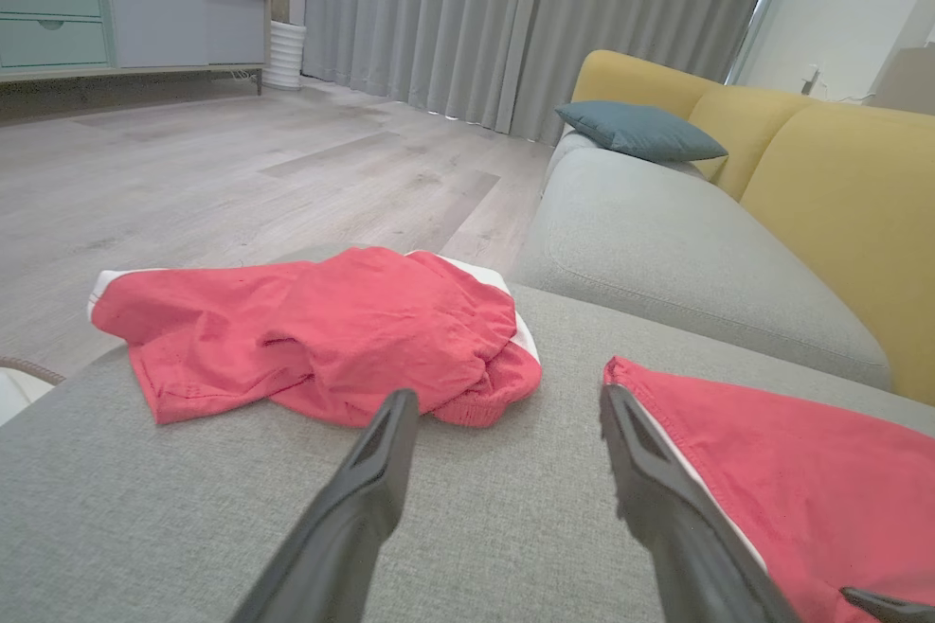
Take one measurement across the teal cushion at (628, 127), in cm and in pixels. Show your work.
Real size ≈ 63.6 cm
Opposite edges: (558, 107), (724, 155)
Size in pixels = √((724 - 558)² + (155 - 107)²) = 173 px
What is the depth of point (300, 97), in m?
2.774
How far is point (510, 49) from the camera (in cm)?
317.8
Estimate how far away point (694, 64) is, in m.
3.076
